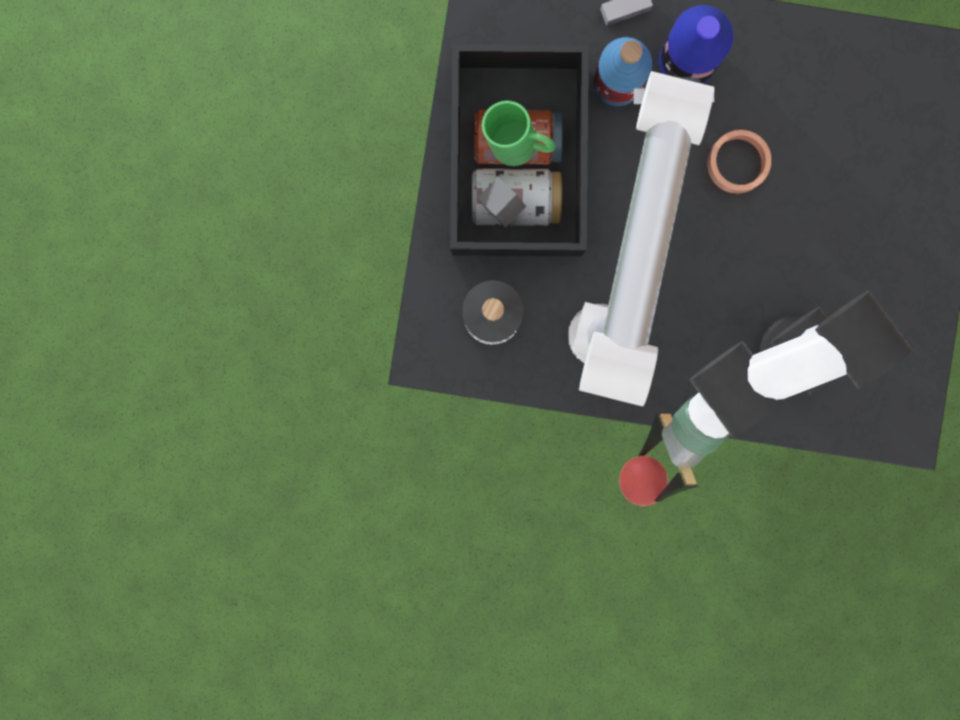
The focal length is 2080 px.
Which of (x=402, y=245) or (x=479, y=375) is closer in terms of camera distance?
(x=479, y=375)

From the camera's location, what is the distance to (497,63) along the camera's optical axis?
10.423 feet

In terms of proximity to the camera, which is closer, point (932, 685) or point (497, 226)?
point (497, 226)

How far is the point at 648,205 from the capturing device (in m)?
2.52

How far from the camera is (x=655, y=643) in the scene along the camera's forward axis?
3.91 metres

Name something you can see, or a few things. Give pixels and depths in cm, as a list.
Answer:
- cube (501, 202): 308.2 cm

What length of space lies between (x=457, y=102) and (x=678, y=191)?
1.999ft

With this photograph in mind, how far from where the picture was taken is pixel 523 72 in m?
3.23

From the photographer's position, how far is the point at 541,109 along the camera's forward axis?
126.93 inches

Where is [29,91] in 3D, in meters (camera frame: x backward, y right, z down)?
(-3.921, -0.848, -0.505)

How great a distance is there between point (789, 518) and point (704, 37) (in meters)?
1.27

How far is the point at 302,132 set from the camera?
12.855ft

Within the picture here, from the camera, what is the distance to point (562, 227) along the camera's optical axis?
322.2 centimetres

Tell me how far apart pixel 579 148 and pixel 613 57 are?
6.62 inches

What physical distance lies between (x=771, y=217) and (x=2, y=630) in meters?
1.68

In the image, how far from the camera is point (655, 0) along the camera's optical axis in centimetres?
322.8

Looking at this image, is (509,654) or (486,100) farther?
(509,654)

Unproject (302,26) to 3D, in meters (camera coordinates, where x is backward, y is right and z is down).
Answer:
(-3.920, -0.334, -0.627)
